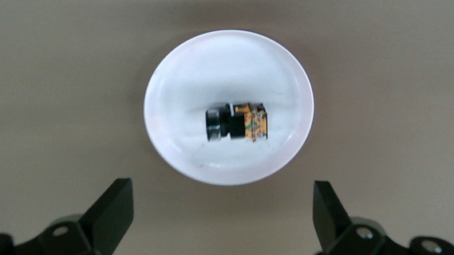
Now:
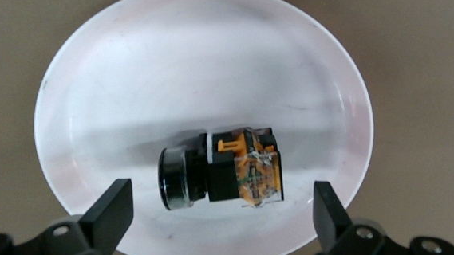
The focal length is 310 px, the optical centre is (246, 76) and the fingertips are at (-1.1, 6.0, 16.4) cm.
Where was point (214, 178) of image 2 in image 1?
[233, 124]
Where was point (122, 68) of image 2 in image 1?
[188, 67]
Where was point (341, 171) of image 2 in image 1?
[297, 129]
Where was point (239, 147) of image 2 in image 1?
[246, 110]
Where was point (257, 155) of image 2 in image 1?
[255, 113]
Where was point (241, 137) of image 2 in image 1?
[247, 106]
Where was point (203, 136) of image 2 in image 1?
[228, 105]
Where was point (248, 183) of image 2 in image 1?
[250, 128]
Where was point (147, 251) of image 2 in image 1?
[189, 171]
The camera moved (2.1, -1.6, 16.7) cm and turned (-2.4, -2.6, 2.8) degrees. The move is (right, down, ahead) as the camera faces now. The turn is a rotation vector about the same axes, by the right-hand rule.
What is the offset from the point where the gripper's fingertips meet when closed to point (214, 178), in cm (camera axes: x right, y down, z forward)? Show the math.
Match in image 1: (233, 124)
Lens distortion: small
With the camera's turn undone = (233, 124) rotated by (2.4, 2.6, -2.8) degrees = (249, 111)
Parallax in y = 111 - 178 = -67 px
Pixels from centre = 111 - 76 = 35 px
Depth = (focal length * move down - pixels from centre * move ahead) / parallax = (310 * (-1.6) - 35 * 16.7) / (-67) = (-496 - 584.5) / (-67) = -1080.5 / (-67) = 16.1 cm
Right of the camera = (x - centre x) * depth / focal length = (214 - 246) * 16.1 / 310 = -1.7 cm
Down from the camera = (y - centre y) * depth / focal length = (178 - 76) * 16.1 / 310 = 5.3 cm
Offset = (right, down, depth) - fingertips = (-1.7, 5.3, 16.1) - (-1.1, 6.0, 16.4) = (-0.6, -0.7, -0.3) cm
Between the fingers? yes
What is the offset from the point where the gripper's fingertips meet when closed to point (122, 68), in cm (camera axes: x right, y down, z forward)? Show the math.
Match in image 1: (188, 67)
Lens distortion: small
With the camera's turn undone = (188, 67) rotated by (2.4, 2.6, -2.8) degrees = (202, 57)
Parallax in x = 202 - 122 = 80 px
Pixels from centre = 202 - 246 = -44 px
Depth = (focal length * move right - pixels from centre * move ahead) / parallax = (310 * 2.1 - (-44) * 16.7) / 80 = (651 - (-734.8)) / 80 = 1385.8 / 80 = 17.3 cm
Right of the camera = (x - centre x) * depth / focal length = (122 - 246) * 17.3 / 310 = -6.9 cm
Down from the camera = (y - centre y) * depth / focal length = (68 - 76) * 17.3 / 310 = -0.4 cm
Offset = (right, down, depth) - fingertips = (-6.9, -0.4, 17.3) - (-1.1, 6.0, 16.4) = (-5.8, -6.4, 0.9) cm
Between the fingers? no
